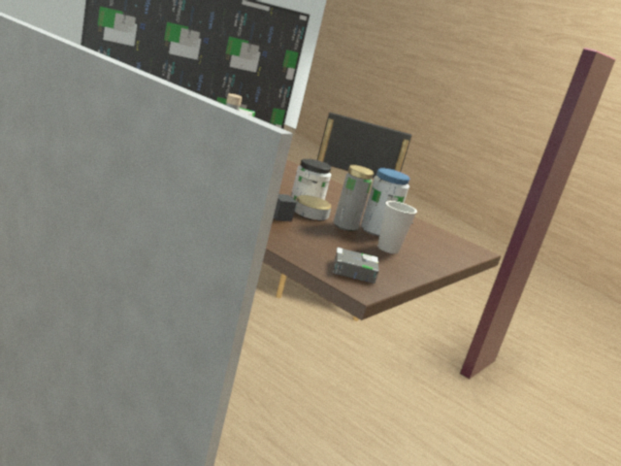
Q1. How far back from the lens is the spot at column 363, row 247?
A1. Depth: 1.32 m.

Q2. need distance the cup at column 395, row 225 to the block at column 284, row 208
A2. roughly 0.24 m

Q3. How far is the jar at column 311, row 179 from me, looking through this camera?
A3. Depth: 1.47 m.

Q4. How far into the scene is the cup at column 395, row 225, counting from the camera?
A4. I'd estimate 1.30 m.

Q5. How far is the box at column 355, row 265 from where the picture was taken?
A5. That's 1.14 m.

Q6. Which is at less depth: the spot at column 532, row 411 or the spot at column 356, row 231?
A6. The spot at column 356, row 231 is in front.

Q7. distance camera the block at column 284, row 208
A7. It's 1.34 m away.

